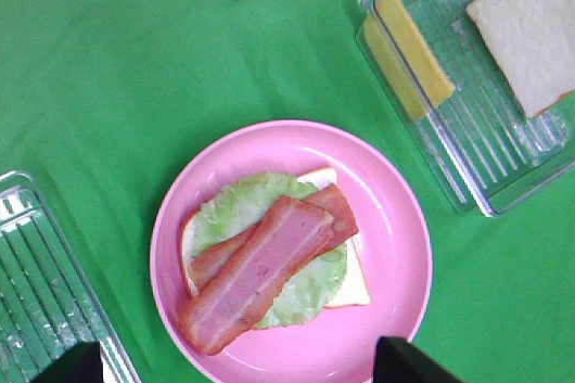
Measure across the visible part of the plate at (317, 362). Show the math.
Physical size ~ 20.8 cm
Edge pixels: (190, 362), (390, 162)
Apparent size = sqrt((390 - 190)**2 + (362 - 162)**2) = 283 px
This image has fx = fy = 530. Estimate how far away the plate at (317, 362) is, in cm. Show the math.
Distance = focal length * physical size / apparent size = 530 * 20.8 / 283 = 39.0 cm
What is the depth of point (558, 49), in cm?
40.5
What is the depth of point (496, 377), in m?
0.437
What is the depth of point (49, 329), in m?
0.389
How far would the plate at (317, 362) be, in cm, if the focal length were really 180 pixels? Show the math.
Distance = focal length * physical size / apparent size = 180 * 20.8 / 283 = 13.2 cm
